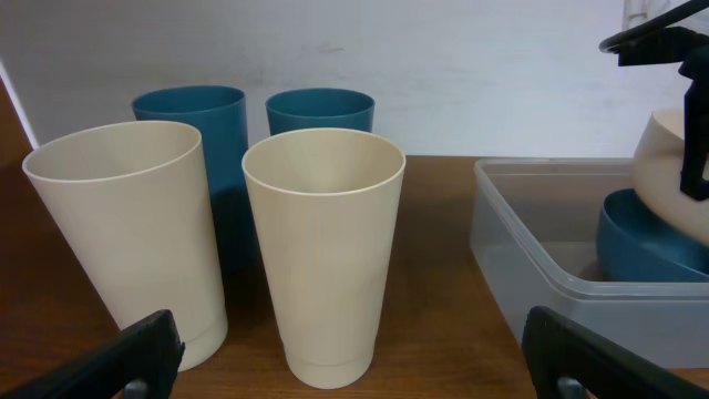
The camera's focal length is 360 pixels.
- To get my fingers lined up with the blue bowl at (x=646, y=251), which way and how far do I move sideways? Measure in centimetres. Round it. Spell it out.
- twenty-three centimetres to the right
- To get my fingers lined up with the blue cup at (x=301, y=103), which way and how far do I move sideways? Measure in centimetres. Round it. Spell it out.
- five centimetres to the left
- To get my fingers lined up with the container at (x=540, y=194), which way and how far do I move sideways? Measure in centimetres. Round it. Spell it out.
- twenty centimetres to the right
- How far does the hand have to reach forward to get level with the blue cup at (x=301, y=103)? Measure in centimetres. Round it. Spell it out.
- twenty-six centimetres
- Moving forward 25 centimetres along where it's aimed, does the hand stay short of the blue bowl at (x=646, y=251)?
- no
